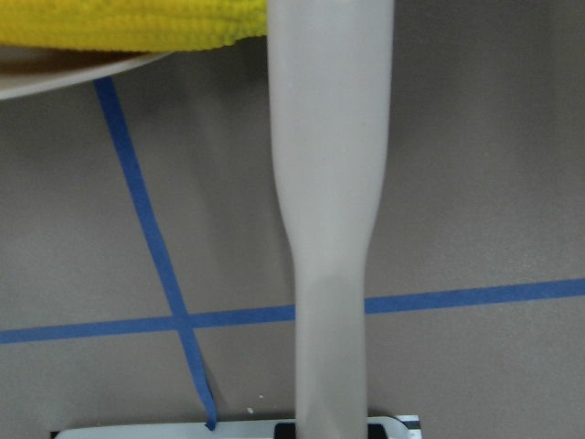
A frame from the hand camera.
how far is pixel (164, 321) from pixel (164, 29) in real life
Answer: 17.2 centimetres.
distance from camera to pixel (13, 386)?
Answer: 29.9 centimetres.
How far is pixel (417, 159) from where the picture was taken?
Answer: 20.0 centimetres.
From the viewpoint of this shot, is pixel (435, 99) under 12 centimetres away? Write 1 for yes and 0 for no.
Answer: 0
how far away is pixel (441, 103) from the camera in this shot
Answer: 19.0 centimetres.
